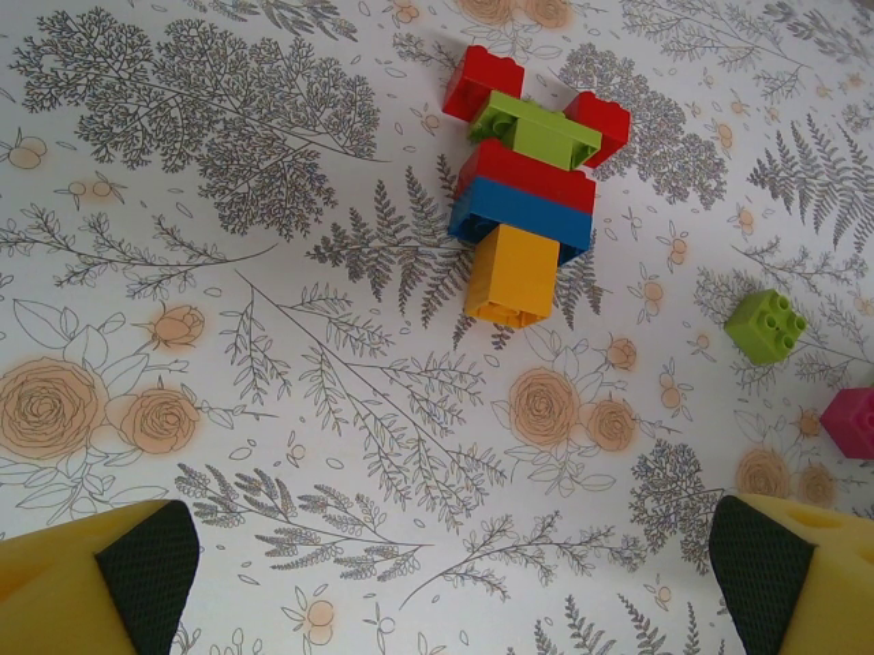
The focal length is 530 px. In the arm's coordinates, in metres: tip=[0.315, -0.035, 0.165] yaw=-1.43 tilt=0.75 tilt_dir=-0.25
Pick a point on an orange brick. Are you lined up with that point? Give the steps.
Orange brick: at (515, 274)
Spot straight below the gripper: (336, 481)
Error right in the picture ≈ 0.073 m
Error up in the picture ≈ 0.091 m
Picture right, in the arm's axes = (cos(yaw), sin(yaw)) = (cos(-1.43), sin(-1.43)) = (0.140, -0.990)
Picture up, in the arm's axes = (-sin(yaw), cos(yaw)) = (0.990, 0.140)
Move = error right × picture right + error up × picture up = 0.073 × (0.140, -0.990) + 0.091 × (0.990, 0.140) = (0.100, -0.060) m
Goal = tip + move = (0.315, -0.035) + (0.100, -0.060) = (0.415, -0.095) m
Length of the move = √(0.100² + (-0.060)²) = 0.117 m
Lined up (within 0.02 m)? 0.117 ≥ 0.02, so no
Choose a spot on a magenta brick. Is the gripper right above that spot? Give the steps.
Magenta brick: at (854, 420)
Spot straight below the gripper: (336, 481)
Error right in the picture ≈ 0.299 m
Error up in the picture ≈ 0.026 m
Picture right, in the arm's axes = (cos(yaw), sin(yaw)) = (cos(-1.43), sin(-1.43)) = (0.140, -0.990)
Picture up, in the arm's axes = (-sin(yaw), cos(yaw)) = (0.990, 0.140)
Move = error right × picture right + error up × picture up = 0.299 × (0.140, -0.990) + 0.026 × (0.990, 0.140) = (0.068, -0.292) m
Goal = tip + move = (0.315, -0.035) + (0.068, -0.292) = (0.383, -0.327) m
Length of the move = √(0.068² + (-0.292)²) = 0.300 m
Lined up (within 0.02 m)? 0.300 ≥ 0.02, so no
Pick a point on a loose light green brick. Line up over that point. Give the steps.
Loose light green brick: at (765, 325)
Spot straight below the gripper: (336, 481)
Error right in the picture ≈ 0.233 m
Error up in the picture ≈ 0.079 m
Picture right, in the arm's axes = (cos(yaw), sin(yaw)) = (cos(-1.43), sin(-1.43)) = (0.140, -0.990)
Picture up, in the arm's axes = (-sin(yaw), cos(yaw)) = (0.990, 0.140)
Move = error right × picture right + error up × picture up = 0.233 × (0.140, -0.990) + 0.079 × (0.990, 0.140) = (0.111, -0.220) m
Goal = tip + move = (0.315, -0.035) + (0.111, -0.220) = (0.426, -0.255) m
Length of the move = √(0.111² + (-0.220)²) = 0.246 m
Lined up already (within 0.02 m)? 0.246 ≥ 0.02, so no
